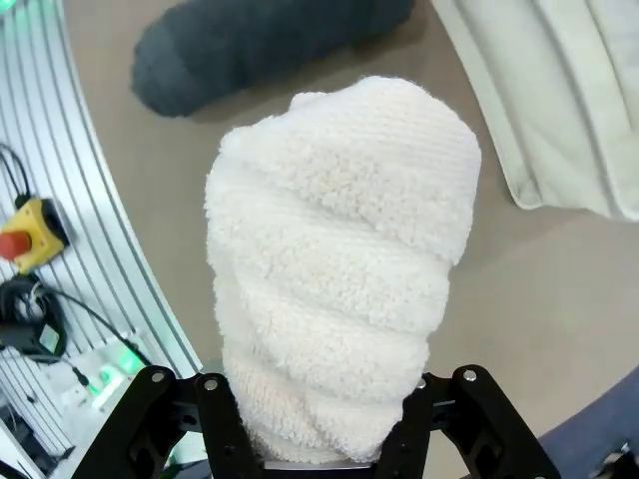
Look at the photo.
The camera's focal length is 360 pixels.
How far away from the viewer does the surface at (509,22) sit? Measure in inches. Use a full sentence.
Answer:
The surface at (509,22) appears at a camera distance of 7.2in.
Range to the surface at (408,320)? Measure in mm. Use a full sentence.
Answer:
Looking through the camera, the surface at (408,320) is about 81mm away.
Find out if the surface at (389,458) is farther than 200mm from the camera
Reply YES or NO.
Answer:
NO
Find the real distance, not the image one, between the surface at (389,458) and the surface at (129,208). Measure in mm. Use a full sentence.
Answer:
A string stretched from the surface at (389,458) to the surface at (129,208) would measure 284mm.
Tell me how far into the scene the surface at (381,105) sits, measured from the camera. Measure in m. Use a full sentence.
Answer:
The surface at (381,105) appears at a camera distance of 0.073m.
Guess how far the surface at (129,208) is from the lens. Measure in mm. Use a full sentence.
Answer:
Along the camera's viewing axis, the surface at (129,208) is 279mm out.
